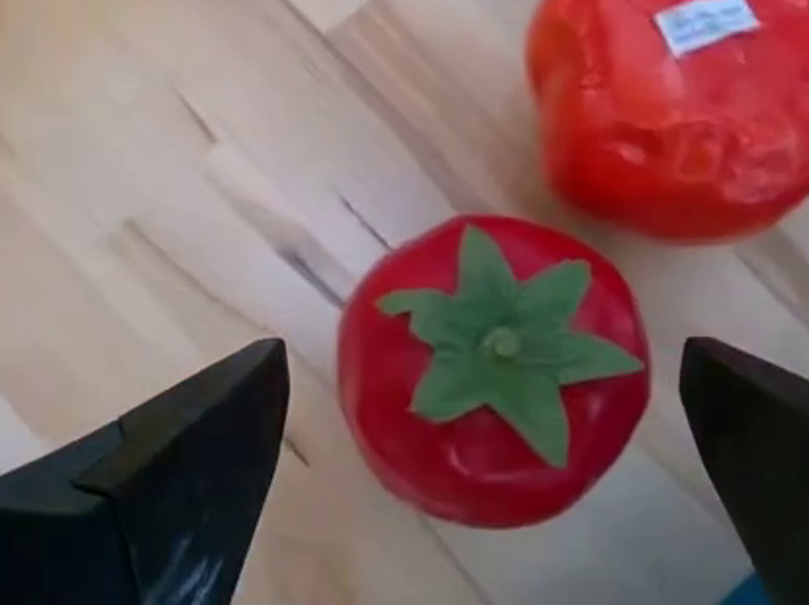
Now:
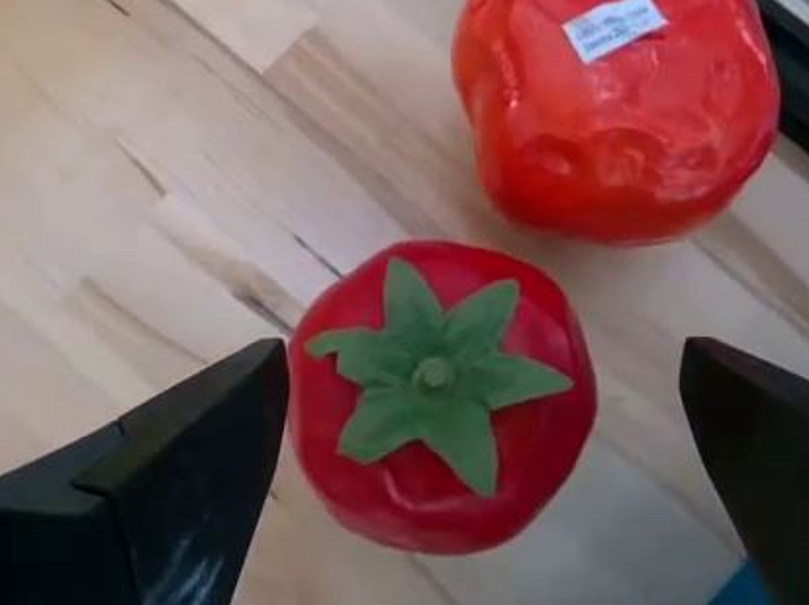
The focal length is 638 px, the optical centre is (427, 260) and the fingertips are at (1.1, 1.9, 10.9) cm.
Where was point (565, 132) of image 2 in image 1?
[643, 121]
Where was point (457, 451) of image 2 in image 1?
[525, 420]
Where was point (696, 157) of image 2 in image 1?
[772, 160]
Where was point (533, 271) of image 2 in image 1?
[597, 256]
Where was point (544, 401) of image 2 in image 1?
[610, 381]
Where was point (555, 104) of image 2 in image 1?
[636, 93]
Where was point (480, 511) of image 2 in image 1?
[545, 482]
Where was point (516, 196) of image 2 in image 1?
[581, 181]
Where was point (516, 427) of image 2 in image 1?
[580, 404]
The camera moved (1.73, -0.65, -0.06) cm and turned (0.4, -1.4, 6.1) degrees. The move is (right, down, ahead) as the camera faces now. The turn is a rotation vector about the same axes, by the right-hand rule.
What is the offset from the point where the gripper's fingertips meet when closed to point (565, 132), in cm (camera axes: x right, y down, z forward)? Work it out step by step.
Same point in image 1: (643, 121)
Lens distortion: small
Corrected for the turn = (643, 121) rotated by (-0.4, 1.4, -6.1) degrees = (644, 101)
Parallax in x = 644 − 565 = 79 px
Pixels from centre = 644 − 427 = 217 px
Depth = (focal length × move right − pixels from centre × move ahead) / parallax = (638 × 1.73 − 217 × (-0.06)) / 79 = (1103.74 − (-13.02)) / 79 = 1116.76 / 79 = 14.1 cm
Right of the camera = (x − centre x) × depth / focal length = (565 − 427) × 14.1 / 638 = 3.0 cm
Down from the camera = (y − centre y) × depth / focal length = (132 − 260) × 14.1 / 638 = -2.8 cm
From the fingertips = (right, down, depth) − fingertips = (3.0, -2.8, 14.1) − (1.1, 1.9, 10.9) = (1.9, -4.7, 3.2) cm
Between the fingers? no
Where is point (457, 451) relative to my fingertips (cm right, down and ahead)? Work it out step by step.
Same point in image 1: (525, 420)
Lens distortion: small
Corrected for the turn = (525, 420) rotated by (-0.4, 1.4, -6.1) degrees = (558, 413)
Parallax in x = 558 − 457 = 101 px
Pixels from centre = 558 − 427 = 131 px
Depth = (focal length × move right − pixels from centre × move ahead) / parallax = (638 × 1.73 − 131 × (-0.06)) / 101 = (1103.74 − (-7.86)) / 101 = 1111.6 / 101 = 11.0 cm
Right of the camera = (x − centre x) × depth / focal length = (457 − 427) × 11.0 / 638 = 0.5 cm
Down from the camera = (y − centre y) × depth / focal length = (451 − 260) × 11.0 / 638 = 3.3 cm
From the fingertips = (right, down, depth) − fingertips = (0.5, 3.3, 11.0) − (1.1, 1.9, 10.9) = (-0.6, 1.4, 0.1) cm
Between the fingers? maybe
